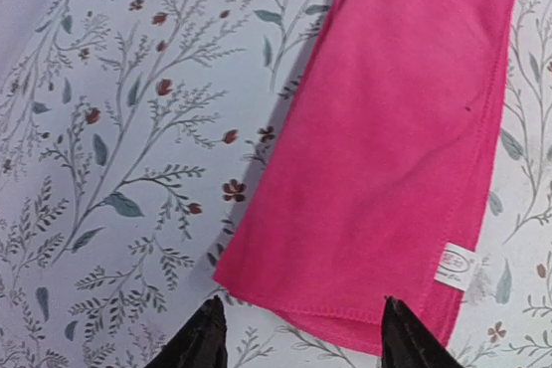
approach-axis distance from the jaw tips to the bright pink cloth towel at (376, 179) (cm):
12.1
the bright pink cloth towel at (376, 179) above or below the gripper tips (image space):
above
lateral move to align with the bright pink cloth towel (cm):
right 4.6
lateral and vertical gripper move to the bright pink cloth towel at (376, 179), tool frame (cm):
right 4.6, then down 2.5
